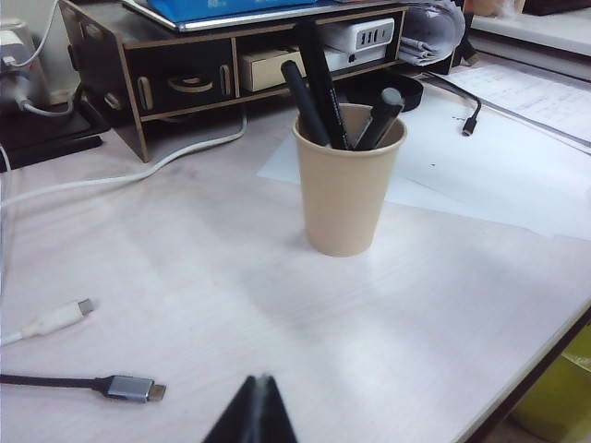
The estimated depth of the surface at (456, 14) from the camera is 54.0 centimeters.
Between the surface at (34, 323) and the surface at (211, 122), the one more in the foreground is the surface at (34, 323).
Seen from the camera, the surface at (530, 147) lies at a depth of 45.8 centimeters.
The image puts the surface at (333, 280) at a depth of 29.1 centimeters.
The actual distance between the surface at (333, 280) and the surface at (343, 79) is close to 36.7 centimeters.
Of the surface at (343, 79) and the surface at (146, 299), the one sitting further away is the surface at (343, 79).
